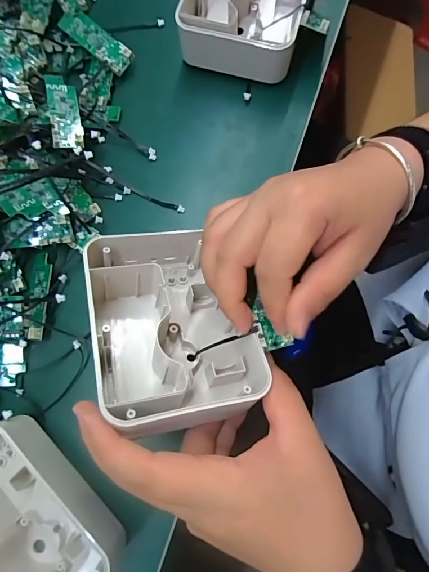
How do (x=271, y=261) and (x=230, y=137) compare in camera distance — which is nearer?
(x=271, y=261)

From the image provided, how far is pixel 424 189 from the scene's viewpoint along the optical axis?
25.0 centimetres

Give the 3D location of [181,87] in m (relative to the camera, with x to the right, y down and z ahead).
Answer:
(-0.030, -0.180, 0.341)

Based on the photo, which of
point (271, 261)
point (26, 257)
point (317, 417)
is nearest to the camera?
point (271, 261)

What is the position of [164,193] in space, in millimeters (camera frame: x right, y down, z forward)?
(-42, -79, 321)

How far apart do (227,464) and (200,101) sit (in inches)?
11.61

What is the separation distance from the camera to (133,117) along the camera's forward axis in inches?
13.03

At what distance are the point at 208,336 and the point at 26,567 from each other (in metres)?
0.207

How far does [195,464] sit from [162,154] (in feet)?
0.818

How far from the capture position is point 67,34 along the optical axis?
1.102 feet

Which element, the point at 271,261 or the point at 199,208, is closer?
the point at 271,261

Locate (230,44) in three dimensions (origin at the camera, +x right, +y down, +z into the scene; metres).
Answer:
(0.013, -0.192, 0.301)

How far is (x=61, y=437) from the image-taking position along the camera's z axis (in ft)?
0.942

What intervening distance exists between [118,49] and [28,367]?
28.3 centimetres

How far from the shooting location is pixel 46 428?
28.7 cm

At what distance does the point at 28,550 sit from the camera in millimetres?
269

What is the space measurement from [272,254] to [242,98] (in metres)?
0.190

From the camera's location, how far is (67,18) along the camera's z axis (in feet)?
1.089

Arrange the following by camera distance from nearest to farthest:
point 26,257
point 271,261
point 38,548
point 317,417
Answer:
point 271,261
point 38,548
point 26,257
point 317,417

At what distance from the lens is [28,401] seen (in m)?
0.293

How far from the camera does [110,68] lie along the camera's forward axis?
335mm

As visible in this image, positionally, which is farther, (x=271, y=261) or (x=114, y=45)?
(x=114, y=45)

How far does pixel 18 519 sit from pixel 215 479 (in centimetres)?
17.1
